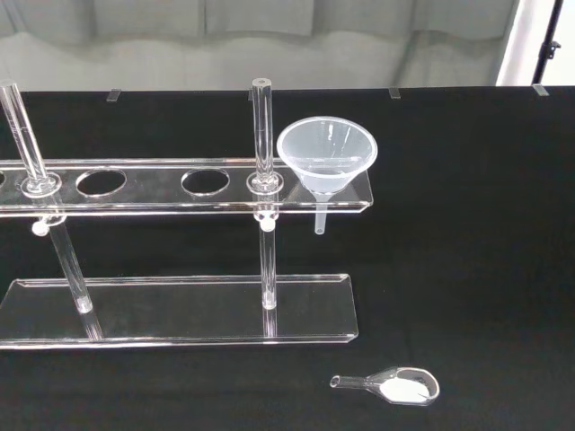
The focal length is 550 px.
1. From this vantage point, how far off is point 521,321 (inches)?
about 24.6 in
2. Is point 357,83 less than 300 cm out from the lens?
yes
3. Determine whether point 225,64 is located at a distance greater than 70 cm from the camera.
yes
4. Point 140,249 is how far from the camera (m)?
about 0.712 m
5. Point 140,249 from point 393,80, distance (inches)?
about 33.1 in
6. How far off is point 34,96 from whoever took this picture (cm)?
about 102.2 cm
